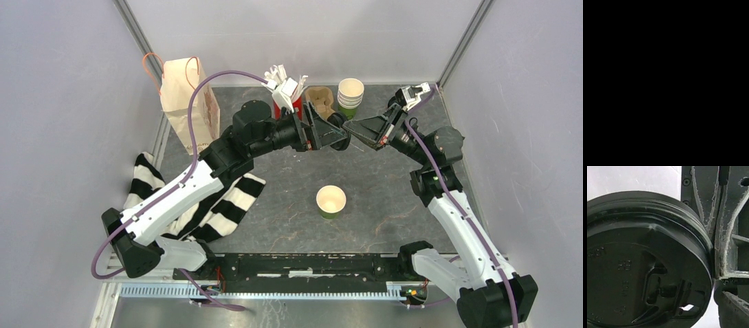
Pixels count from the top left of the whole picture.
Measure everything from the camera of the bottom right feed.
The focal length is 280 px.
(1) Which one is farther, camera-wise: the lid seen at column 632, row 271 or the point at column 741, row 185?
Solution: The more distant is the point at column 741, row 185.
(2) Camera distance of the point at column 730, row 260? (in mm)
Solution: Its depth is about 160 mm.
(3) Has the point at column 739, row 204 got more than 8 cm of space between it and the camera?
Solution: yes
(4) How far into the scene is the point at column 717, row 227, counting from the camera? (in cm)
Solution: Looks like 15.7 cm.
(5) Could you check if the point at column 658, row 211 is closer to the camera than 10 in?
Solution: yes
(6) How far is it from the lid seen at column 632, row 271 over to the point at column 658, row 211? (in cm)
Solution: The distance is about 2.9 cm.
